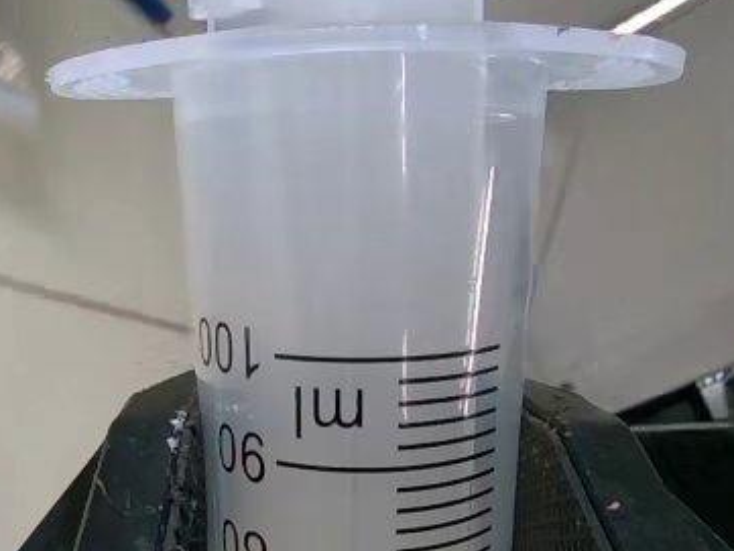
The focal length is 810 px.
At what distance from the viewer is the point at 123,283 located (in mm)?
312

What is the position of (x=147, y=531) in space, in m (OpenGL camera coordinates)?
(-0.018, -0.021, -0.062)

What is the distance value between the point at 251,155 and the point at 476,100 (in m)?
0.021

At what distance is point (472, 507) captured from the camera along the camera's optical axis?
0.080 m

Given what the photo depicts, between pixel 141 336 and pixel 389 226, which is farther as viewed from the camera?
pixel 141 336

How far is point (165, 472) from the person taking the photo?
7.0 centimetres

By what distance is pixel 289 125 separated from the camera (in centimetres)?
7.3

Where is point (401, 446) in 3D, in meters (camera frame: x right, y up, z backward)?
(0.003, -0.016, -0.075)

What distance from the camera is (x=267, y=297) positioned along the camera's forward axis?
74 millimetres

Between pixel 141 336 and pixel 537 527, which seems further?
pixel 141 336

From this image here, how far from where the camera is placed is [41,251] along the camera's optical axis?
0.277m

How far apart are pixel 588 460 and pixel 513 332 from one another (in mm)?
14

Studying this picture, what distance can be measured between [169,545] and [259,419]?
0.053 feet

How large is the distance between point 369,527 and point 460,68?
0.043 metres

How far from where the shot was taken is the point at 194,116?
0.255ft

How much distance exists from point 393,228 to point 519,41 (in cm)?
1.9

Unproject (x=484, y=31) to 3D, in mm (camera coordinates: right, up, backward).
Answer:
(10, 21, -72)

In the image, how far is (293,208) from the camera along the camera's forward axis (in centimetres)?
7.3

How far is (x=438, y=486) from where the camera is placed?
0.253 feet

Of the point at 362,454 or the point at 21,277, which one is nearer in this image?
the point at 362,454
